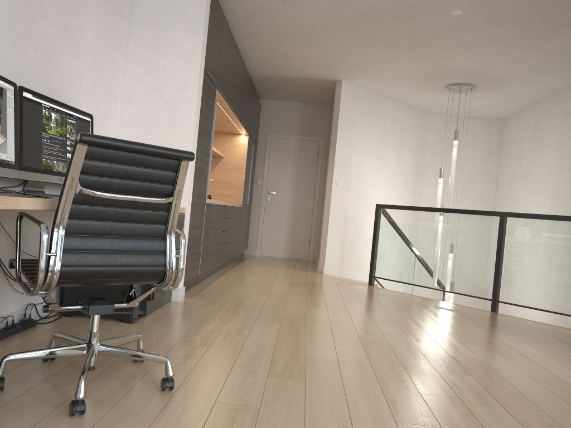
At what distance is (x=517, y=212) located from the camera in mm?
7397

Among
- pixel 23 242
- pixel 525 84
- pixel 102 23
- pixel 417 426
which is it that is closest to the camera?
pixel 417 426

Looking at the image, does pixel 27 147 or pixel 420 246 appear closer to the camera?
pixel 27 147

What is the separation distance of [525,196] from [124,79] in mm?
5821

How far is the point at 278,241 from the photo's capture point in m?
8.49

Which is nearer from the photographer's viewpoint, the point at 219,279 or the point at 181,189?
the point at 181,189

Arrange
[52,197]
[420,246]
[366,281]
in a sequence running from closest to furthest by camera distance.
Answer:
[52,197] < [420,246] < [366,281]

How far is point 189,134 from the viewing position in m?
3.94

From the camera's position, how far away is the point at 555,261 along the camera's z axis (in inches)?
179

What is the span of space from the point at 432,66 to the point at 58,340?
5.06 m

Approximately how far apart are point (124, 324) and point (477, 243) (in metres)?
3.63

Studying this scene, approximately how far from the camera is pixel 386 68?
6178 mm

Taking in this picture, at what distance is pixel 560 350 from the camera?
11.5ft

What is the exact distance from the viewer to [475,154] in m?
8.36

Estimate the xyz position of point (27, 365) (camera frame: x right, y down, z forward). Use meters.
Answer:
(-1.15, 0.67, 2.19)

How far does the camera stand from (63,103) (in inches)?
110

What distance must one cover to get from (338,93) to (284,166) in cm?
196

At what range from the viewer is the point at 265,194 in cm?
851

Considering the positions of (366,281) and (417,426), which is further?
(366,281)

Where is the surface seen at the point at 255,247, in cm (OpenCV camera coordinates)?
(-52, 57, 851)

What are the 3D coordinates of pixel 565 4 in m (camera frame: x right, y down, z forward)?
(2.29, -1.71, 4.04)

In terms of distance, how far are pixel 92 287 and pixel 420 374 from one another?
2.02 metres

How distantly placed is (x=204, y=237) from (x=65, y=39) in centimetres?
225
